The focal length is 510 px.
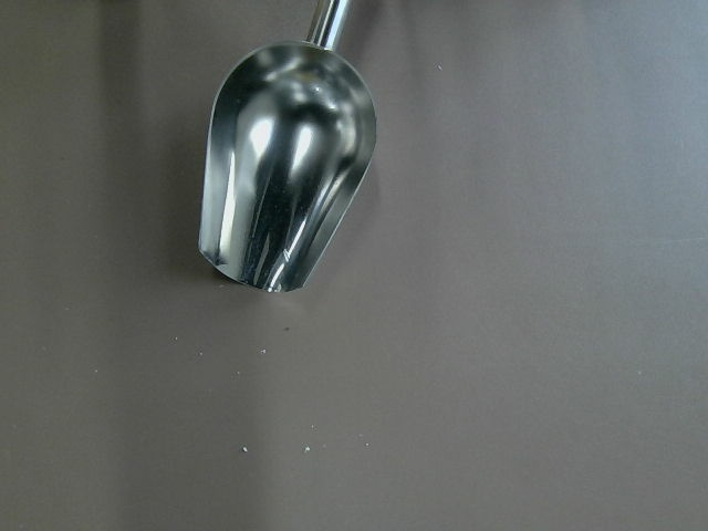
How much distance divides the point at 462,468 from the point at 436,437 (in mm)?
26

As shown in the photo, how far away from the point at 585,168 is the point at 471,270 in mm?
103

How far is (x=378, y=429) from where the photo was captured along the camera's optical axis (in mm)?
330

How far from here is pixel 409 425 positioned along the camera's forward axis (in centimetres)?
33.1

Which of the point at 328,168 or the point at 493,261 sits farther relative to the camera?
the point at 493,261

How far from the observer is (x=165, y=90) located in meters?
0.336

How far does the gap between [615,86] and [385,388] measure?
0.255m

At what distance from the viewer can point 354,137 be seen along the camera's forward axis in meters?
0.304

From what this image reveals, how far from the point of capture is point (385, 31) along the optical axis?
0.342 m

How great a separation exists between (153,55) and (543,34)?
261mm

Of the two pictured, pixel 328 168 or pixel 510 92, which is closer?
pixel 328 168

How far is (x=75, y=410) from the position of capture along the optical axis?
324 mm

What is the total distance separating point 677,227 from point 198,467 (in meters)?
0.352

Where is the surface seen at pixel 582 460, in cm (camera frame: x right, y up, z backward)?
(14.8, -12.9, -33.3)

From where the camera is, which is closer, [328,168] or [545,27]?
[328,168]

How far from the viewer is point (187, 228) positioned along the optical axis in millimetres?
332

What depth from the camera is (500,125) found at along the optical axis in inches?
13.45

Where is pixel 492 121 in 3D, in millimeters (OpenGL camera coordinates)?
(92, 95, -342)

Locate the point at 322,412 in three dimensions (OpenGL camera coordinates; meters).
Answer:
(-0.021, -0.095, -0.329)

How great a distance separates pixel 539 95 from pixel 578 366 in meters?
0.182

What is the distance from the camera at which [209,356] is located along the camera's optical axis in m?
0.329
